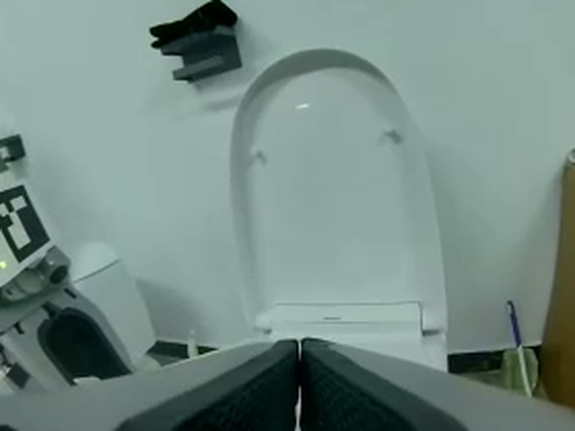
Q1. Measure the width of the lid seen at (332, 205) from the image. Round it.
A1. I'd say 37cm.

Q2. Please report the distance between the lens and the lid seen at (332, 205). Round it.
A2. Depth: 57cm.

